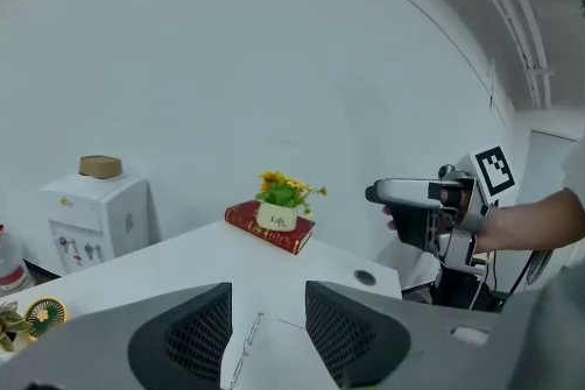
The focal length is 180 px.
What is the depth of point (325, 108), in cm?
70.5
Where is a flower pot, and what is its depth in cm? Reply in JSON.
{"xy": [273, 218], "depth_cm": 50.9}
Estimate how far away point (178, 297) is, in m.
0.068
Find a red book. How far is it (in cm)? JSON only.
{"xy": [241, 215], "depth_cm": 58.0}
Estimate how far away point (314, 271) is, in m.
0.441
